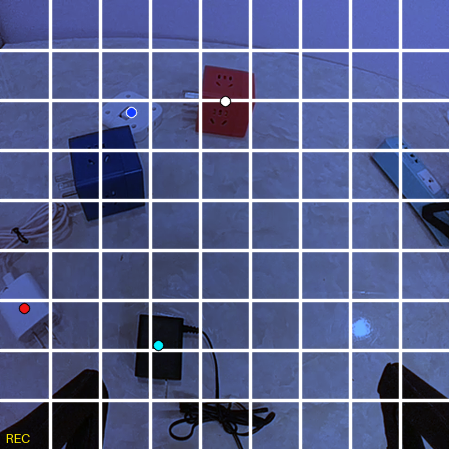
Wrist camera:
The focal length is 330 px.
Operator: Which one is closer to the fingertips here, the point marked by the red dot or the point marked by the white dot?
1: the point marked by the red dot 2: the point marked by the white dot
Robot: 1
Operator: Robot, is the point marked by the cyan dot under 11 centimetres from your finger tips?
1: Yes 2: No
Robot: 2
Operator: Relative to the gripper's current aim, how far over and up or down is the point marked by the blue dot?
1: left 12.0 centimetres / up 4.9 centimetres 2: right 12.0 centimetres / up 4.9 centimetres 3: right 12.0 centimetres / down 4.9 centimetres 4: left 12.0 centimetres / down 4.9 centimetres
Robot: 1
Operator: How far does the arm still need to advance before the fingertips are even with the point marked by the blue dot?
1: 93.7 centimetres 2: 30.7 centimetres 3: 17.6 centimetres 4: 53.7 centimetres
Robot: 2
